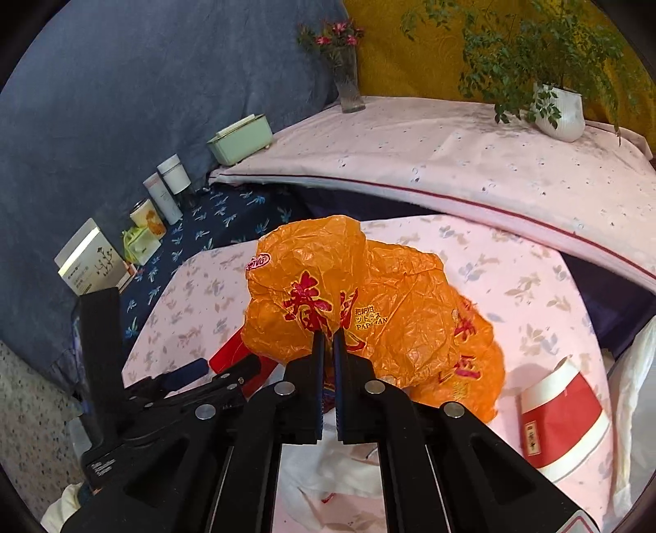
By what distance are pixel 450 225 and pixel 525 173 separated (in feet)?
0.589

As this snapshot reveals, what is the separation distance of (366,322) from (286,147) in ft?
2.314

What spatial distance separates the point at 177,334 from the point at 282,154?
0.526m

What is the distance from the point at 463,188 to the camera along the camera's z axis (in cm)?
29.7

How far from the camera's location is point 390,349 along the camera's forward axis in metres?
0.121

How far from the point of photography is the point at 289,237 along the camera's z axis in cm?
12.6

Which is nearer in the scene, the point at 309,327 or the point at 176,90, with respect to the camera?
the point at 309,327

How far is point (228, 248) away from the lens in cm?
46.2

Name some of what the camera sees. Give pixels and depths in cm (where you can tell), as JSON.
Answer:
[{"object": "orange plastic bag", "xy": [369, 295], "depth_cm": 13.1}, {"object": "potted plant", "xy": [562, 111]}, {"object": "red-and-white paper cup", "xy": [562, 418]}]

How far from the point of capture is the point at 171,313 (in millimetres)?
381

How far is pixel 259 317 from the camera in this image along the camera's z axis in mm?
131

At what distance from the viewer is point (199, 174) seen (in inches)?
30.59

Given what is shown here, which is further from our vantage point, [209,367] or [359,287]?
[209,367]

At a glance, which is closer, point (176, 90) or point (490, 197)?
point (490, 197)

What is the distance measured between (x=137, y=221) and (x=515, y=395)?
3.061ft

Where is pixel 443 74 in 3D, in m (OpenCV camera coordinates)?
(0.413, -0.730, 0.633)

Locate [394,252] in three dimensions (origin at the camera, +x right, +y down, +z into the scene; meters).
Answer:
(0.038, -0.014, 0.144)

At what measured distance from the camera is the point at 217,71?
60.1 cm
